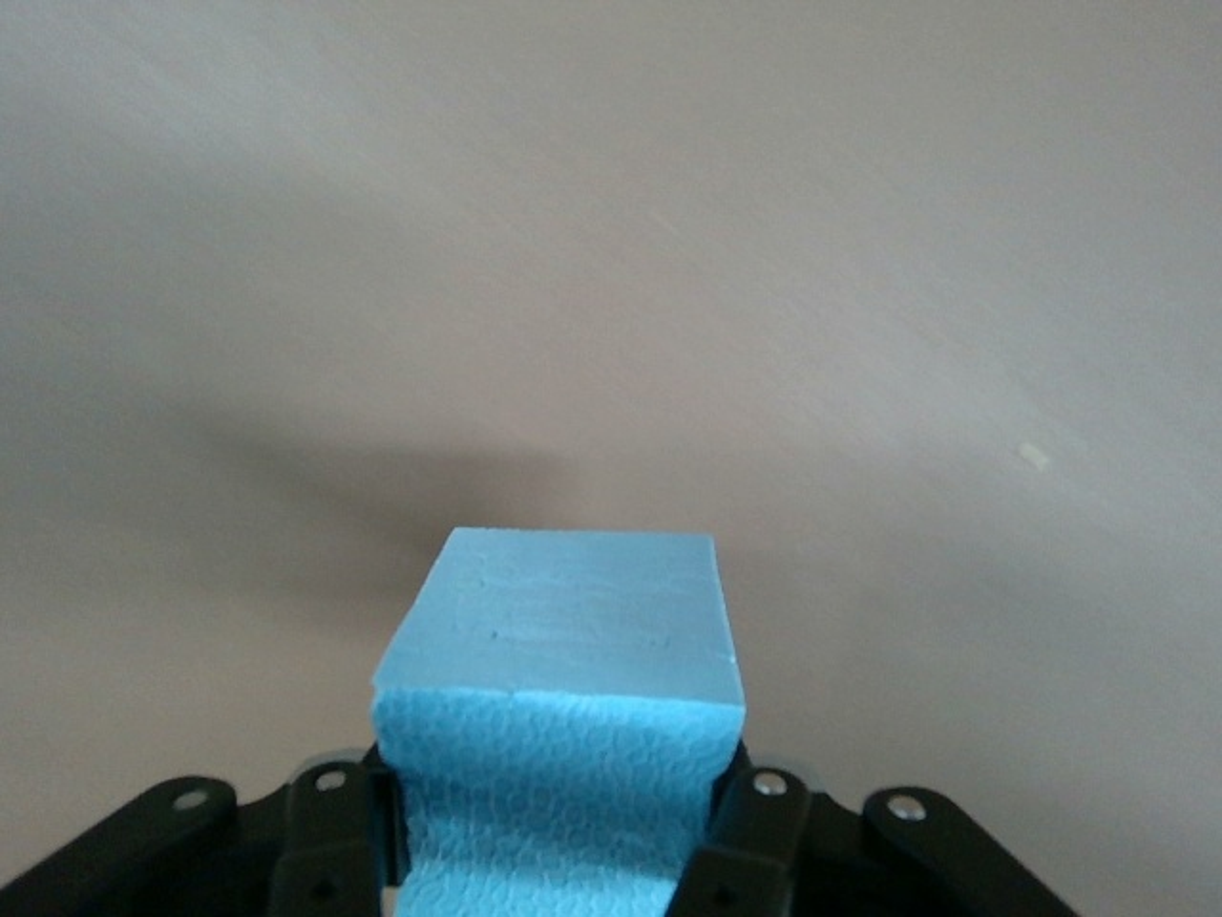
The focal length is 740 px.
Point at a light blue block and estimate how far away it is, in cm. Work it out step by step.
Position in the image: (558, 688)
Edges: (375, 723), (741, 723)
Size in the image = 741 - 375 = 366 px
Actual size ≈ 5.5 cm
Depth = focal length * actual size / size in the image = 740 * 5.5 / 366 = 11.1 cm
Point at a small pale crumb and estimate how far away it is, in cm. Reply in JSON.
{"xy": [1028, 449], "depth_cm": 25.1}
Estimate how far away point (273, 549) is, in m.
0.243
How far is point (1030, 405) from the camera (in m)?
0.248
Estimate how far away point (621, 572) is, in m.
0.143
